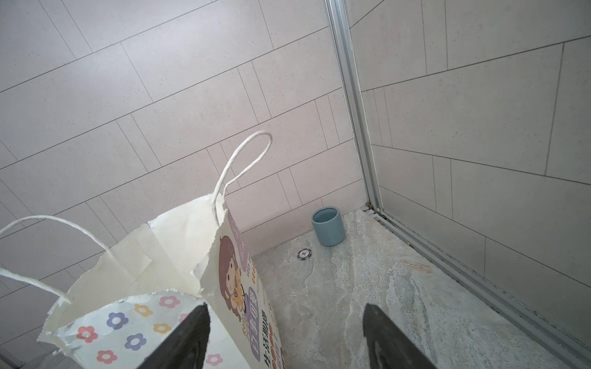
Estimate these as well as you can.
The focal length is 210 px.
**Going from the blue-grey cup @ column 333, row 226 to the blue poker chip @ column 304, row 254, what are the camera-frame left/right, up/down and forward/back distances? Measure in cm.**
Left: 6.7 cm / down: 7.4 cm / forward: 3.6 cm

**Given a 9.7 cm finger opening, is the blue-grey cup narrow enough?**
Yep

